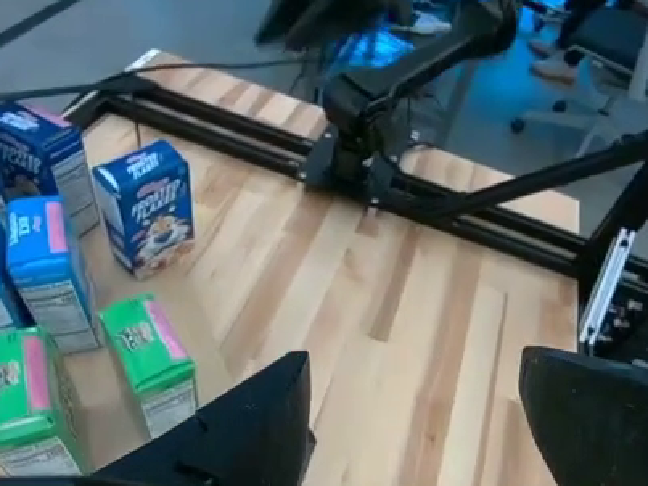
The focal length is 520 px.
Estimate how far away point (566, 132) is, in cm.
297.9
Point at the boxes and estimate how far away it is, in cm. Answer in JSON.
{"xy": [24, 263], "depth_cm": 37.6}
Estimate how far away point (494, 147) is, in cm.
267.3
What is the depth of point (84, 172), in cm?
51.6
